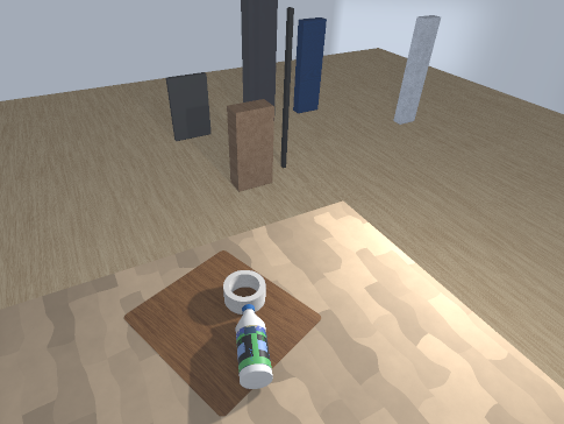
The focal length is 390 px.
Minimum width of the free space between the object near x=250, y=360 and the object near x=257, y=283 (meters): 0.01 m
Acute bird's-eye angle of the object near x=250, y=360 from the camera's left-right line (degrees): 81°
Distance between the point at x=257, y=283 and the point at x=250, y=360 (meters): 0.24 m
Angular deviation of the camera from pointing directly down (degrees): 53°
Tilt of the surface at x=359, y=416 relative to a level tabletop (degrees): 0°
